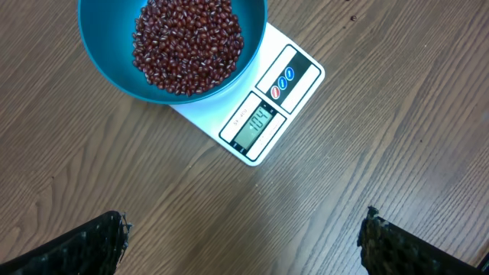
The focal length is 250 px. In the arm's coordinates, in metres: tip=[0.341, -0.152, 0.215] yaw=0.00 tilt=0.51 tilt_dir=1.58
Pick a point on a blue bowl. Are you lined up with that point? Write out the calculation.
Blue bowl: at (108, 16)
Spot straight below the gripper: (245, 174)
Offset right in the picture ≈ -0.141 m
Offset up in the picture ≈ 0.163 m
Picture right, in the arm's axes = (cos(yaw), sin(yaw)) = (cos(0.00), sin(0.00)) = (1.000, 0.000)
Picture up, in the arm's axes = (-sin(yaw), cos(yaw)) = (0.000, 1.000)
Move = offset right × picture right + offset up × picture up = -0.141 × (1.000, 0.000) + 0.163 × (0.000, 1.000) = (-0.141, 0.163) m
Target = tip + move = (0.341, -0.152) + (-0.141, 0.163) = (0.200, 0.011) m
Length of the move = √((-0.141)² + 0.163²) = 0.216 m
Lined up (within 0.02 m)? 0.216 ≥ 0.02, so no
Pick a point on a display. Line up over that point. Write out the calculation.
Display: at (255, 125)
Spot straight below the gripper: (245, 174)
Offset right in the picture ≈ 0.011 m
Offset up in the picture ≈ 0.060 m
Picture right, in the arm's axes = (cos(yaw), sin(yaw)) = (cos(0.00), sin(0.00)) = (1.000, 0.000)
Picture up, in the arm's axes = (-sin(yaw), cos(yaw)) = (0.000, 1.000)
Move = offset right × picture right + offset up × picture up = 0.011 × (1.000, 0.000) + 0.060 × (0.000, 1.000) = (0.011, 0.060) m
Target = tip + move = (0.341, -0.152) + (0.011, 0.060) = (0.352, -0.092) m
Length of the move = √(0.011² + 0.060²) = 0.061 m
Lined up already (within 0.02 m)? 0.061 ≥ 0.02, so no
